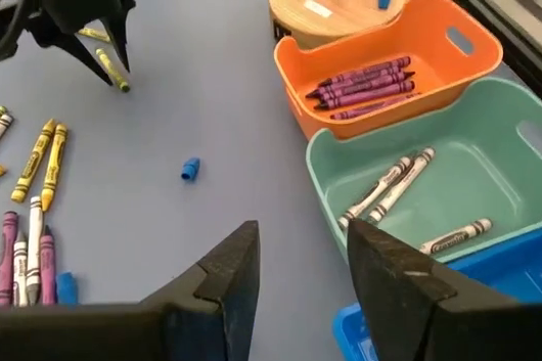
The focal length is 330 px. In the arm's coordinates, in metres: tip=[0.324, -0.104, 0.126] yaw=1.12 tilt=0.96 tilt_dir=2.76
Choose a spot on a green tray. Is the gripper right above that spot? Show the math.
Green tray: at (517, 162)
Spot straight below the gripper: (307, 320)
Error right in the picture ≈ 0.154 m
Error up in the picture ≈ 0.096 m
Picture right, in the arm's axes = (cos(yaw), sin(yaw)) = (cos(1.12), sin(1.12)) = (0.436, 0.900)
Picture up, in the arm's axes = (-sin(yaw), cos(yaw)) = (-0.900, 0.436)
Move = error right · picture right + error up · picture up = 0.154 · (0.436, 0.900) + 0.096 · (-0.900, 0.436) = (-0.019, 0.180) m
Goal = tip + move = (0.324, -0.104) + (-0.019, 0.180) = (0.305, 0.076) m
Distance to move = √((-0.019)² + 0.180²) = 0.181 m
Lined up (within 0.02 m)? 0.181 ≥ 0.02, so no
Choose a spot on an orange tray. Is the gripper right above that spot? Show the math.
Orange tray: at (453, 71)
Spot straight below the gripper: (307, 320)
Error right in the picture ≈ 0.138 m
Error up in the picture ≈ 0.191 m
Picture right, in the arm's axes = (cos(yaw), sin(yaw)) = (cos(1.12), sin(1.12)) = (0.436, 0.900)
Picture up, in the arm's axes = (-sin(yaw), cos(yaw)) = (-0.900, 0.436)
Move = error right · picture right + error up · picture up = 0.138 · (0.436, 0.900) + 0.191 · (-0.900, 0.436) = (-0.112, 0.207) m
Goal = tip + move = (0.324, -0.104) + (-0.112, 0.207) = (0.212, 0.103) m
Distance to move = √((-0.112)² + 0.207²) = 0.235 m
Lined up (within 0.02 m)? 0.235 ≥ 0.02, so no
